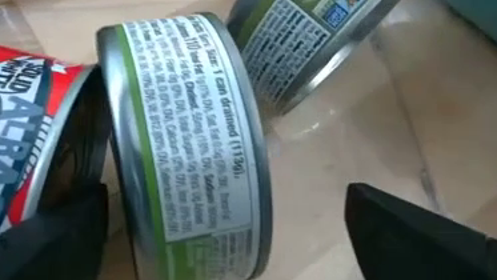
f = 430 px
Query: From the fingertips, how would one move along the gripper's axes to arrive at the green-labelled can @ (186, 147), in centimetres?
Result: I'd say 1.1 centimetres left, 2.1 centimetres up and 1.5 centimetres back.
